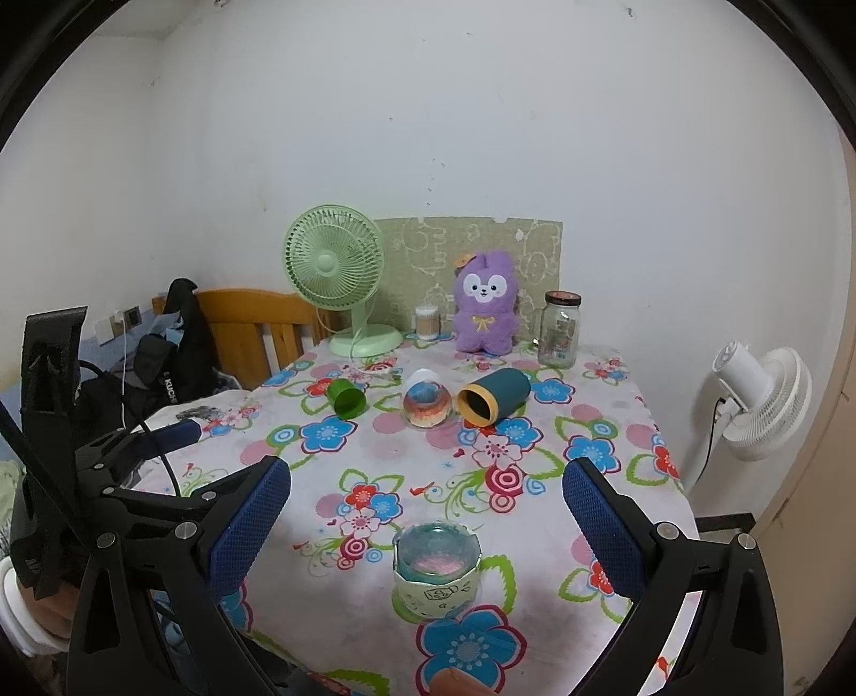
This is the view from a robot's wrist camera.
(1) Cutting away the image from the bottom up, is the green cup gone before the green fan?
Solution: yes
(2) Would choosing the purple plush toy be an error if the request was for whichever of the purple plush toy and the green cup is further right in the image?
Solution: no
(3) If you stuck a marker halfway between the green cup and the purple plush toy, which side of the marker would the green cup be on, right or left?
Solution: left
